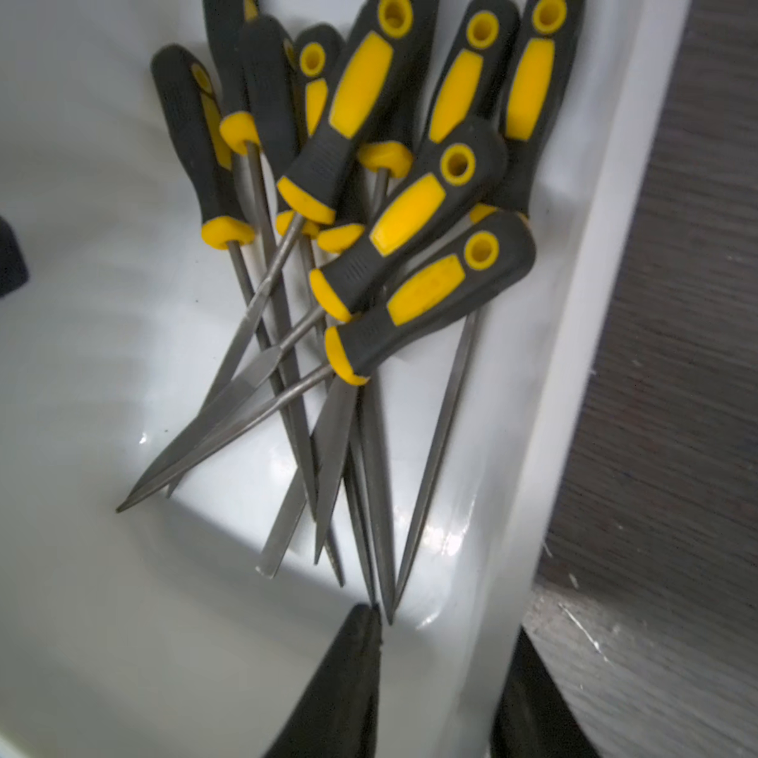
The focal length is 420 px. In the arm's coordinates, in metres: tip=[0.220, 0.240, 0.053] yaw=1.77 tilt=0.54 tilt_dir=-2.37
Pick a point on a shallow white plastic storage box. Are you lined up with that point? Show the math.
Shallow white plastic storage box: at (105, 635)
Going straight down, the gripper lands at: (477, 562)
Error right in the picture ~ -0.111 m
Error up in the picture ~ -0.024 m
Picture right, in the arm's axes = (cos(yaw), sin(yaw)) = (cos(1.77), sin(1.77)) = (-0.198, 0.980)
Picture up, in the arm's axes = (-sin(yaw), cos(yaw)) = (-0.980, -0.198)
Move = error right * picture right + error up * picture up = -0.111 * (-0.198, 0.980) + (-0.024) * (-0.980, -0.198) = (0.045, -0.104) m
Goal = tip + move = (0.220, 0.240) + (0.045, -0.104) = (0.265, 0.136) m
Distance to move = sqrt(0.045**2 + (-0.104)**2) = 0.113 m
Lined up (within 0.02 m)? 0.113 >= 0.02, so no
